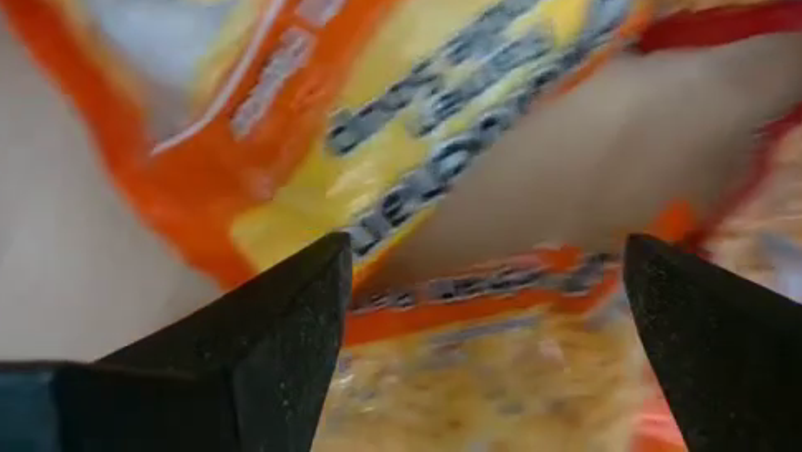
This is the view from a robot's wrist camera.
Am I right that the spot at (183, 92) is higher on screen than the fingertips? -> Yes.
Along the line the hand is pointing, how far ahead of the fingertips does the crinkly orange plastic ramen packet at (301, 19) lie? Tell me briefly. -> About 0.3 inches, forward only.
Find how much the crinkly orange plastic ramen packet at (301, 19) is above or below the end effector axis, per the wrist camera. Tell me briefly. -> 1.8 inches up.
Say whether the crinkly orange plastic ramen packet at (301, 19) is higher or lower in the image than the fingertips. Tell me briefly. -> In the image, the crinkly orange plastic ramen packet at (301, 19) appears higher than the fingertips.
